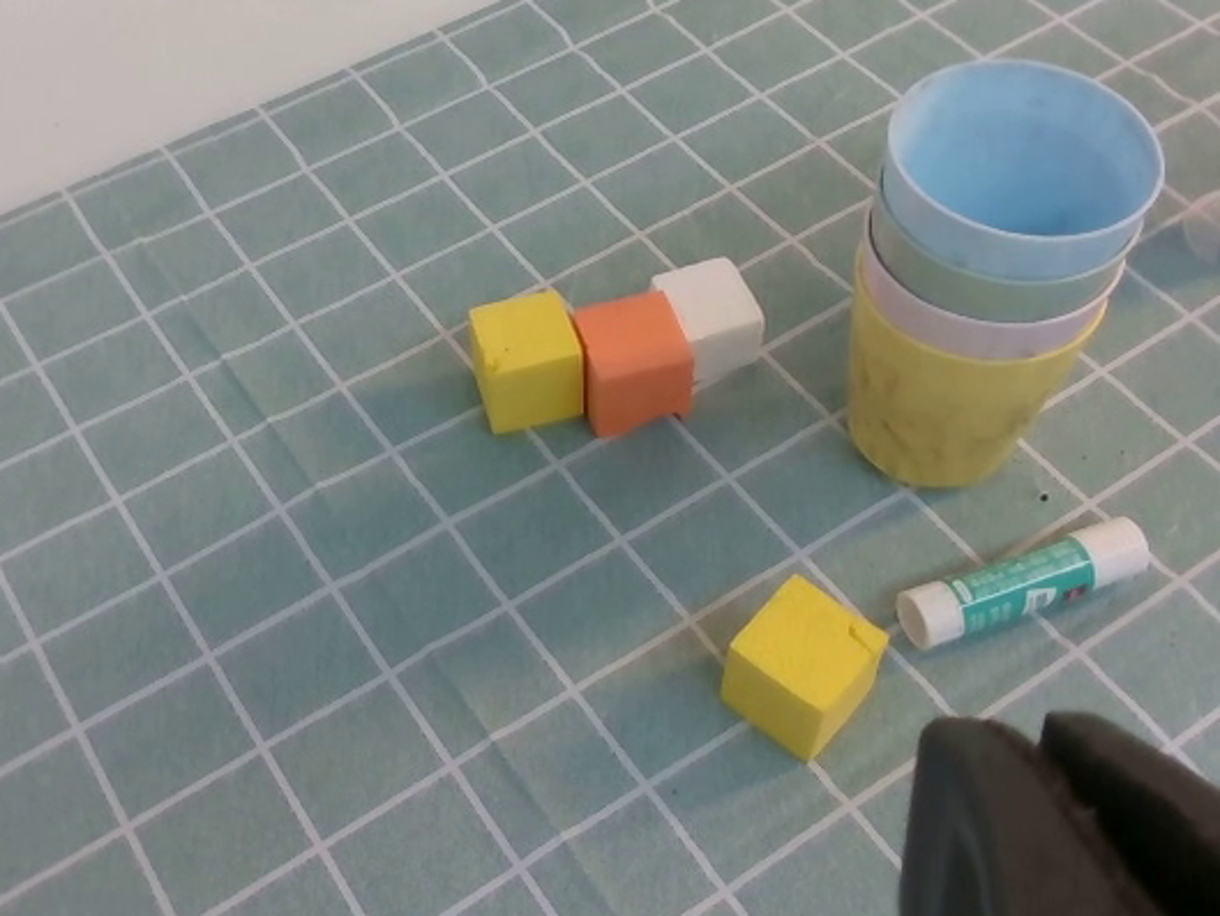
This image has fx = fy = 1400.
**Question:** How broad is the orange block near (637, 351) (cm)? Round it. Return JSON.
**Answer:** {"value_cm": 4}

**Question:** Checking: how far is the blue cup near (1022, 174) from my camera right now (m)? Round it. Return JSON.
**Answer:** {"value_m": 0.44}

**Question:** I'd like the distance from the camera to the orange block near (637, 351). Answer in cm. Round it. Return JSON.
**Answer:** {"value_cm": 50}

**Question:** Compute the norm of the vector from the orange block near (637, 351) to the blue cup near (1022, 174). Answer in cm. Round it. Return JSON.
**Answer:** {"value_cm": 14}

